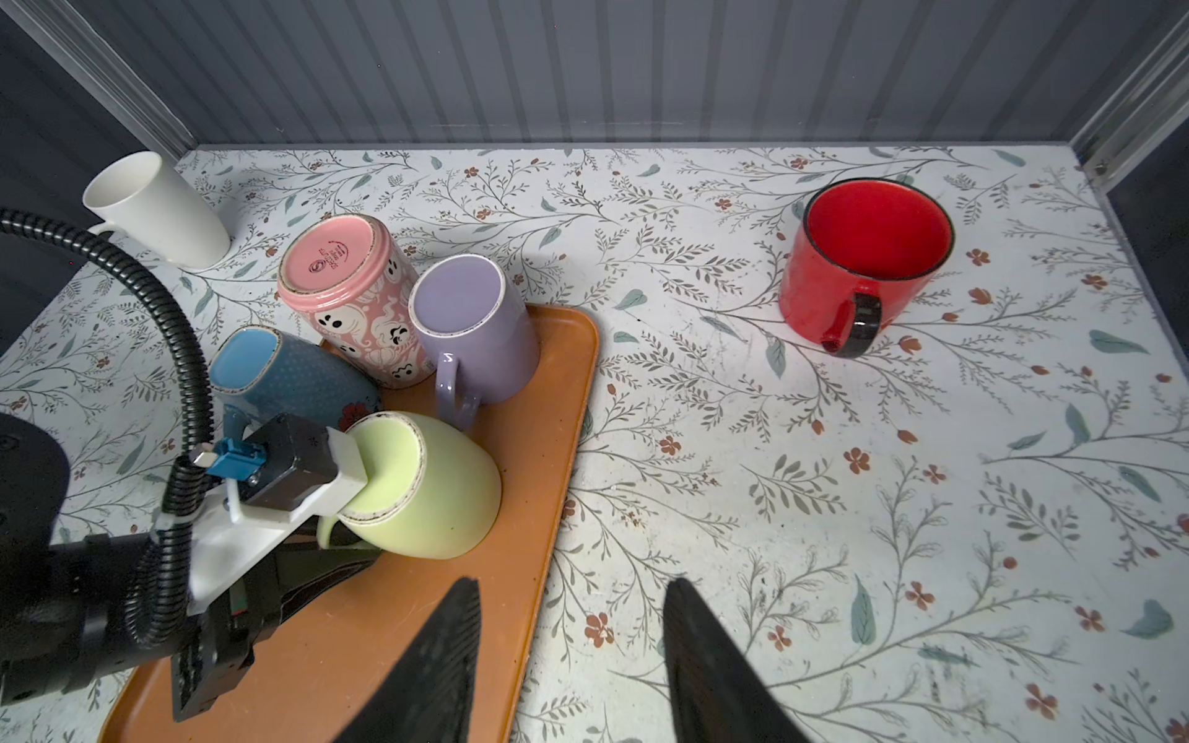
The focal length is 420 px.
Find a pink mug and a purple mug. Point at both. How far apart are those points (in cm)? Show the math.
Pink mug: pixel (350, 302), depth: about 28.5 cm
Purple mug: pixel (475, 322), depth: about 28.8 cm
Offset across the image: about 8.6 cm
Depth offset = 28.8 - 28.5 = 0.3 cm
Straight-line distance = sqrt(offset across the image^2 + depth offset^2) = sqrt(8.6^2 + 0.3^2) = 8.6 cm
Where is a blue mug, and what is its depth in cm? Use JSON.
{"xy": [290, 379], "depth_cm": 28.6}
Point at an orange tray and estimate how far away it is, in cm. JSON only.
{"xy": [360, 636], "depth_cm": 28.4}
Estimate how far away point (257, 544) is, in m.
0.197
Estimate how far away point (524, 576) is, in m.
0.285
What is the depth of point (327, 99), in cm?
57.4
